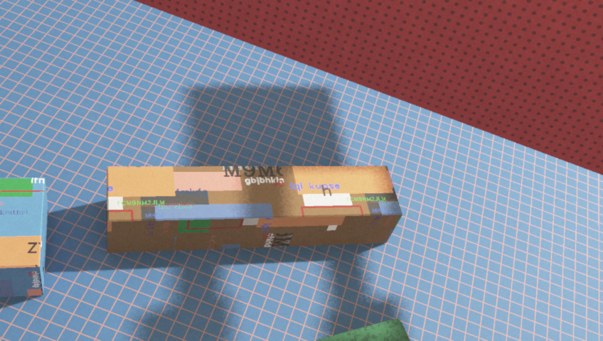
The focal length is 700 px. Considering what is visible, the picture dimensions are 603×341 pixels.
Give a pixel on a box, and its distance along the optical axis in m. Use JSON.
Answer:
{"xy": [247, 207], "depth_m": 0.451}

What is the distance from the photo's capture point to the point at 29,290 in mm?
416

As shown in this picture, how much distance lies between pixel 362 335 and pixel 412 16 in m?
0.60

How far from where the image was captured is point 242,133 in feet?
1.77

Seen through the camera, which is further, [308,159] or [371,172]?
[308,159]

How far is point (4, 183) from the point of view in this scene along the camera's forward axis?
1.393ft

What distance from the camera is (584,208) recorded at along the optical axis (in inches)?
22.51

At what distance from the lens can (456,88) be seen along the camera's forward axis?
990 millimetres

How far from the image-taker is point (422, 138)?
58.1 centimetres

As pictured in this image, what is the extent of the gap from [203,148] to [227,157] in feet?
0.06

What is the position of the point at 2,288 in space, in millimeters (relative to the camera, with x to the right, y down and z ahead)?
(-176, 70, 409)

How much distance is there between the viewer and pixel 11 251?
0.40m

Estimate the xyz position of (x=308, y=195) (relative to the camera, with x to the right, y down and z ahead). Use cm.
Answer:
(0.5, 1.7, 46.8)

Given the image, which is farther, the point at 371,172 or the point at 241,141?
the point at 241,141

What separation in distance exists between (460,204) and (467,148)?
0.06 metres

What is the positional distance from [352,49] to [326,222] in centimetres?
56.8

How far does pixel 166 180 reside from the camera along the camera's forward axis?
45.0 centimetres

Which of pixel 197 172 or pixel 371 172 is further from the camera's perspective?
pixel 371 172
